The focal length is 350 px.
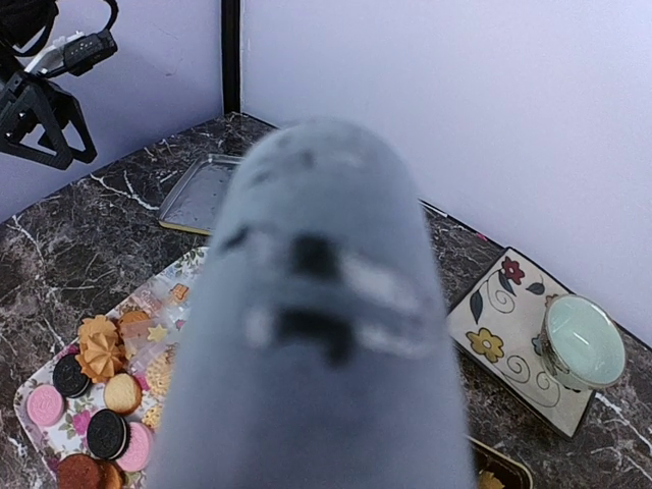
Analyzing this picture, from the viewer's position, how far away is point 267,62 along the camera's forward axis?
0.64m

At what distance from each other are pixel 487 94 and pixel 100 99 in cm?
64.0

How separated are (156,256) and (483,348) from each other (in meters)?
0.40

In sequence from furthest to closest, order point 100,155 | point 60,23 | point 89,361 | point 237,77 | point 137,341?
1. point 237,77
2. point 100,155
3. point 60,23
4. point 137,341
5. point 89,361

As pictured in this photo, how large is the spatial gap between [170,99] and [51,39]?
0.941ft

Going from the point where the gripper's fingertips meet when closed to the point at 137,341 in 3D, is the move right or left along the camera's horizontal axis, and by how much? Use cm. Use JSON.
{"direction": "left", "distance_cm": 17.9}

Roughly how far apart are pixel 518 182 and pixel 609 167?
0.463ft

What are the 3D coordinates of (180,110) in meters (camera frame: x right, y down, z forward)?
(-0.290, -0.288, 0.671)

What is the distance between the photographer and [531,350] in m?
0.34

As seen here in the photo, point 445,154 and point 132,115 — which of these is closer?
point 445,154

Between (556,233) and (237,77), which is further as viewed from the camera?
(237,77)

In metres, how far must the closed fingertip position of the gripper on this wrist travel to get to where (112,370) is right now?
0.27

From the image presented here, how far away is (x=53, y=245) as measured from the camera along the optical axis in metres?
0.40

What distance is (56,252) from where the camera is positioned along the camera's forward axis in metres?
0.39

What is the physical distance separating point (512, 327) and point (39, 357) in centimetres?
54.6

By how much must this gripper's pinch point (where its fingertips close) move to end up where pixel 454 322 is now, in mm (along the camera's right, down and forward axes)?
(152, 33, 266)

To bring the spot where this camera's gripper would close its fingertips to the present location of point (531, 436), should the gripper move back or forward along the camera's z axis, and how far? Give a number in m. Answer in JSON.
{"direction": "forward", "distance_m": 0.182}

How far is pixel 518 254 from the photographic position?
0.45 metres

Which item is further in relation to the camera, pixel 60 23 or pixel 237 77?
pixel 237 77

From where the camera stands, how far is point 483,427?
8.3cm

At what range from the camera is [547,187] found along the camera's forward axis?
1.365 feet

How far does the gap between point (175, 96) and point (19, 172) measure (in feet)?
1.15

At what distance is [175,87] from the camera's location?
630 millimetres

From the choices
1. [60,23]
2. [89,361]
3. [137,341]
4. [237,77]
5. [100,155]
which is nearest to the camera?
[89,361]

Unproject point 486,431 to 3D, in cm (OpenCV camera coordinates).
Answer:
(4.8, 5.2, 8.1)

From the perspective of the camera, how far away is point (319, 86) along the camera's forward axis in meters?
0.59

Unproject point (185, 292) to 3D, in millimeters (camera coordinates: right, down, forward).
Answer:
(-145, 53, 367)
